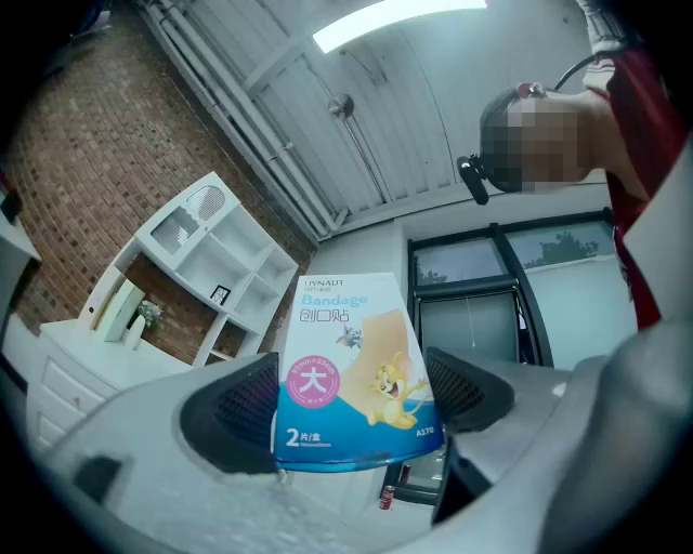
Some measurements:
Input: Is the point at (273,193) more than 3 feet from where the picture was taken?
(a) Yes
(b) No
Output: a
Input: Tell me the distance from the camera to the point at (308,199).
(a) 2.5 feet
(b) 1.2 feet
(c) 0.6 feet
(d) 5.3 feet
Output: d
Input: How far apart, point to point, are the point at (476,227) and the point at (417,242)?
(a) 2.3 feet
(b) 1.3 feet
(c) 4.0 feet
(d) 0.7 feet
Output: a
